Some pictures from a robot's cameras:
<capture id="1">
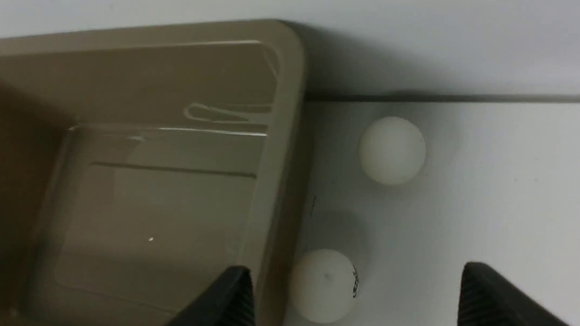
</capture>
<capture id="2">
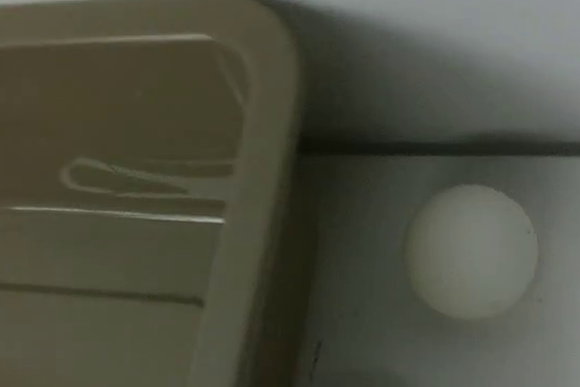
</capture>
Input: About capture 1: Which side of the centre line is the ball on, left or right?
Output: right
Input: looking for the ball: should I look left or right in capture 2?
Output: right
